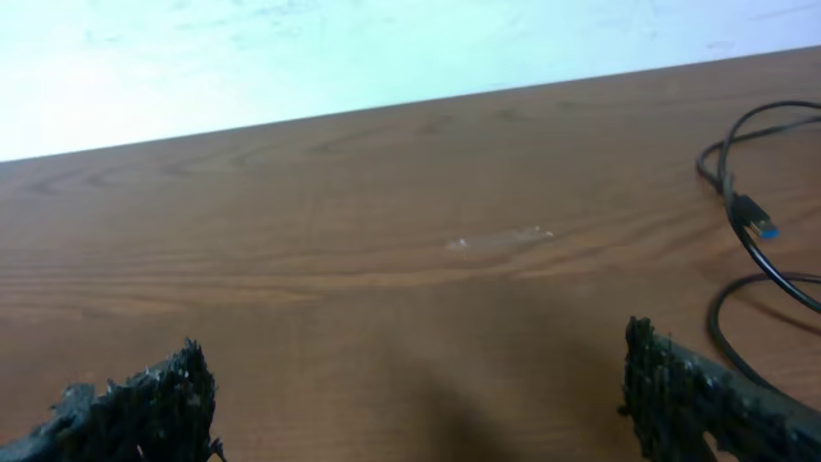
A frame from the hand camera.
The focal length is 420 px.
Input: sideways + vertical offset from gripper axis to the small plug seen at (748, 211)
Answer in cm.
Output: 25.6 centimetres right, 4.6 centimetres down
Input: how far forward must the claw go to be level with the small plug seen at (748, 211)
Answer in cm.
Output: approx. 21.8 centimetres
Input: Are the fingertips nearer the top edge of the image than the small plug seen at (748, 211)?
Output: no
